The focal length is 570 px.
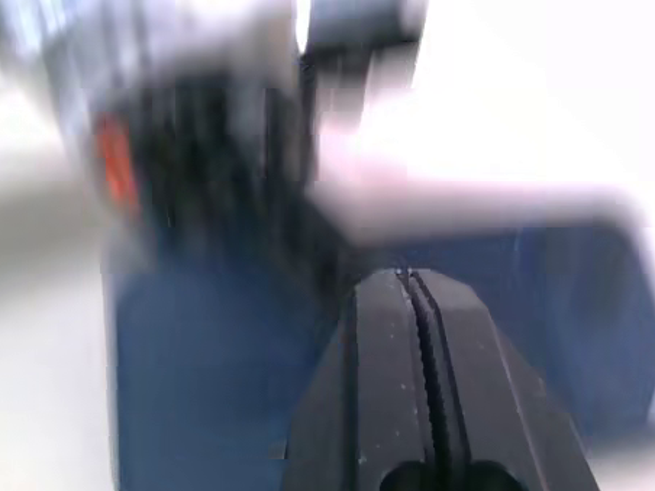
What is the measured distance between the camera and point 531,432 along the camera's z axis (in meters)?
0.06

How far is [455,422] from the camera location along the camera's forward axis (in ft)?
0.20

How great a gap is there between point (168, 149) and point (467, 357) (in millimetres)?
114

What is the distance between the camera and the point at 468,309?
7.6 cm

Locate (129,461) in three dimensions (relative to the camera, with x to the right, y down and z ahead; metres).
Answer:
(-0.052, 0.057, 0.151)

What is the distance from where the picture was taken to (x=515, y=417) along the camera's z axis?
0.06 m

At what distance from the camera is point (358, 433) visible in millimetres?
60

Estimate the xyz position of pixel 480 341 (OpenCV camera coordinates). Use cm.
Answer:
(1.9, 1.2, 7.0)

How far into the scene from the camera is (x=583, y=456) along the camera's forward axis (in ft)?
0.20

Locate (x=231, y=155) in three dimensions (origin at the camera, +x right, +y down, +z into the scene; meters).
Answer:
(-0.026, -0.024, 0.157)

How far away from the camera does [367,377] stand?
0.215ft

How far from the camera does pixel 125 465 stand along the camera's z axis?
15.1 centimetres

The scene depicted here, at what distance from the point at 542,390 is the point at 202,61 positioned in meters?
0.12

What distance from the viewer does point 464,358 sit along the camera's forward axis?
0.07 metres
